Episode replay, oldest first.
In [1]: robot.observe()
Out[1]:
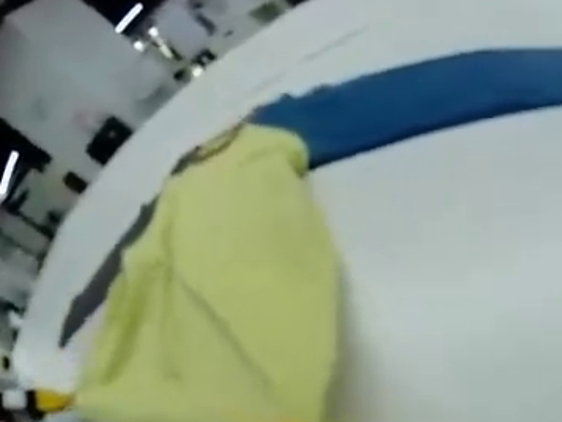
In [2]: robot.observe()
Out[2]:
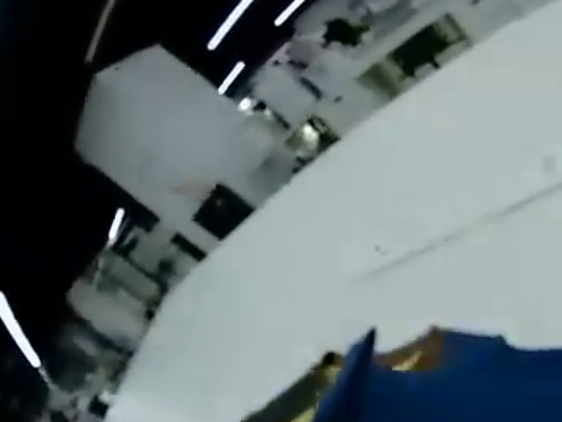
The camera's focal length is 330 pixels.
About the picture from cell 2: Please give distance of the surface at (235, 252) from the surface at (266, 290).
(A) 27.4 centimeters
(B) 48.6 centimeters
B
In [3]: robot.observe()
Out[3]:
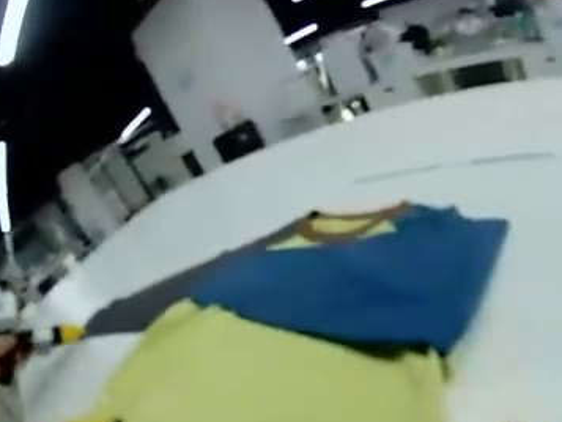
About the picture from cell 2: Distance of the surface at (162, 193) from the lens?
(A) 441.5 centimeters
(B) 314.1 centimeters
B
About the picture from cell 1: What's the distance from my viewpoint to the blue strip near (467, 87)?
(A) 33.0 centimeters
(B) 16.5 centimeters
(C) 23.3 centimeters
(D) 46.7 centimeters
C
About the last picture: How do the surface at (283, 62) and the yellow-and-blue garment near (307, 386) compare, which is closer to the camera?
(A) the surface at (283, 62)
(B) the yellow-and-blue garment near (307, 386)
B
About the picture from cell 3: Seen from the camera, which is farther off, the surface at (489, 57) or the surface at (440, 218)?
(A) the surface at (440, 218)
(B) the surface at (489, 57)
B
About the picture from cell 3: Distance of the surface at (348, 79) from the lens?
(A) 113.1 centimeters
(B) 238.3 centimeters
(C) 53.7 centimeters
B
